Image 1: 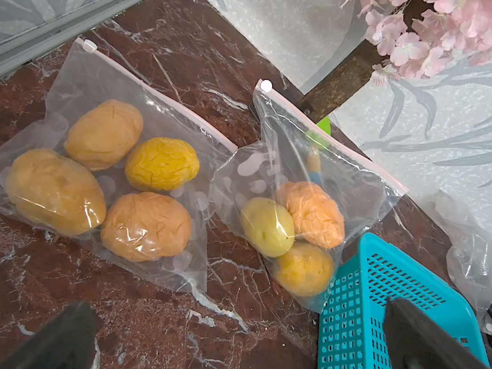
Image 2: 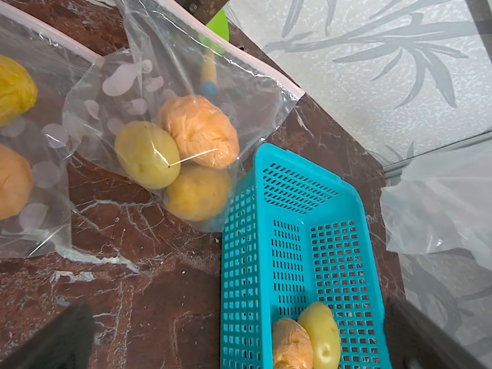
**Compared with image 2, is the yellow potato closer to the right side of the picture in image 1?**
yes

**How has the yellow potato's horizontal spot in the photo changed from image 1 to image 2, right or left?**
left

